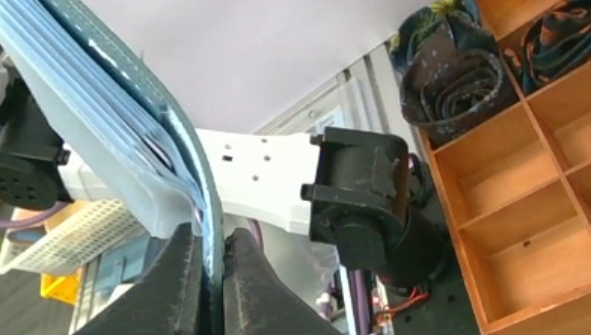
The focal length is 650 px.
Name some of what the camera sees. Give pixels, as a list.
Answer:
- holder (62, 62)

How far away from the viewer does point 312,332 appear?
0.278 feet

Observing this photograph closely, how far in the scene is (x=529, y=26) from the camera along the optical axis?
0.530 m

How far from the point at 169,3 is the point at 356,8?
0.696ft

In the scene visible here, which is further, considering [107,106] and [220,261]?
[107,106]

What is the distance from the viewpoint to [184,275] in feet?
0.349

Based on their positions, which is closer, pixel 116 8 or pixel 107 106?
pixel 107 106

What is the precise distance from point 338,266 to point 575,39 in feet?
0.922

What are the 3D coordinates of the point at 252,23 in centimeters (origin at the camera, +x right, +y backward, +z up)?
(-5.1, -75.5, 16.7)

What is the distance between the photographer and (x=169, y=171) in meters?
0.139

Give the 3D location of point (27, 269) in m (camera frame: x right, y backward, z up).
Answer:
(-0.410, -0.960, -0.156)

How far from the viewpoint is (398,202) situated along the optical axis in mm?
468

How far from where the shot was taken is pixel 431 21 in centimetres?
64.2

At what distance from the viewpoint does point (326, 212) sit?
46.7cm

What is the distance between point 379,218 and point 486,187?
5.57 inches

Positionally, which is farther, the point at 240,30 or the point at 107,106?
the point at 240,30

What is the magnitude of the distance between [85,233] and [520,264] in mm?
611

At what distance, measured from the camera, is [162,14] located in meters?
0.735
